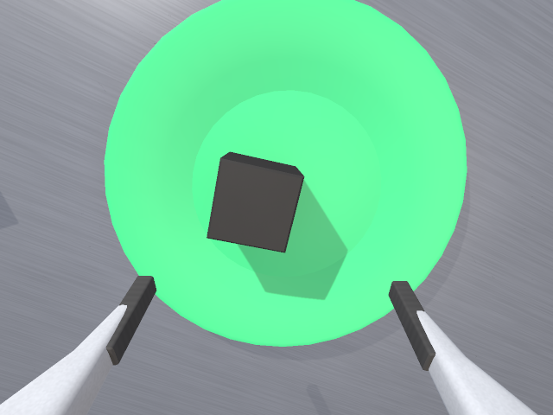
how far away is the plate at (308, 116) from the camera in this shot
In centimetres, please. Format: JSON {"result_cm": 19.4}
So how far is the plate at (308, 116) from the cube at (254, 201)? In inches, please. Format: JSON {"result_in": 3.0}
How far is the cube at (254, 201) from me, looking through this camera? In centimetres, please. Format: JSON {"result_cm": 15.9}
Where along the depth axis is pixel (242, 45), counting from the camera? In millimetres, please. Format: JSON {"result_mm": 171}
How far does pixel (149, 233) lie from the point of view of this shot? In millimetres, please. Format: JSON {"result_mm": 199}
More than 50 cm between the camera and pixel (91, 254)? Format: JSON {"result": false}
